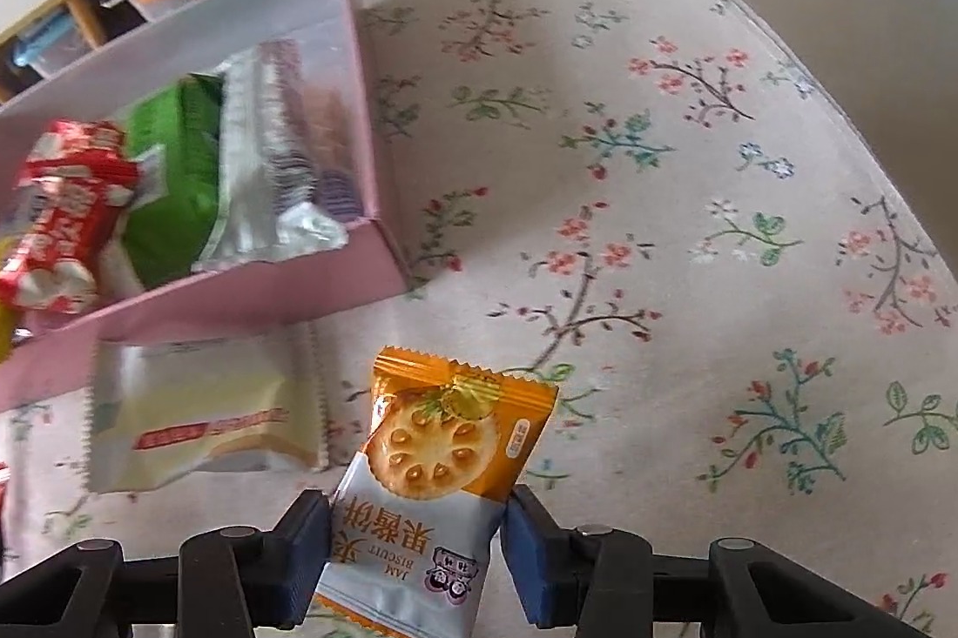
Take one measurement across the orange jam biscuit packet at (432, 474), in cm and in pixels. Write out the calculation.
Real span ≈ 6.1 cm
Edges: (379, 630), (470, 366)
Apparent span = √((470 - 379)² + (630 - 366)²) = 279 px
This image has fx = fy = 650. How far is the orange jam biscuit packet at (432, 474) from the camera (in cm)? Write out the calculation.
Distance = focal length × real span / apparent span = 650 × 6.1 / 279 = 14.2 cm
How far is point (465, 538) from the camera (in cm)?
13.0
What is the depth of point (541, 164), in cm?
24.5
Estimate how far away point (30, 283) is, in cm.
22.6
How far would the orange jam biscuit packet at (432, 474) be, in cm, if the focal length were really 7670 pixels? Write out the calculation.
Distance = focal length × real span / apparent span = 7670 × 6.1 / 279 = 167.7 cm
